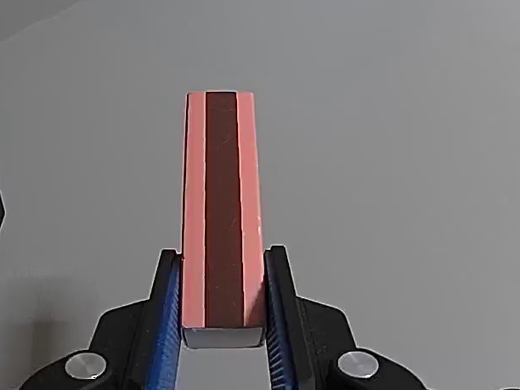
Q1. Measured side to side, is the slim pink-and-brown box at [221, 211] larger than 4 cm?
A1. No

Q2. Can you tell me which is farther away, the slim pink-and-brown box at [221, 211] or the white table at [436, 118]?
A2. The white table

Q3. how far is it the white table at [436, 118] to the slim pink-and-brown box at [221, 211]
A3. 19.8 cm

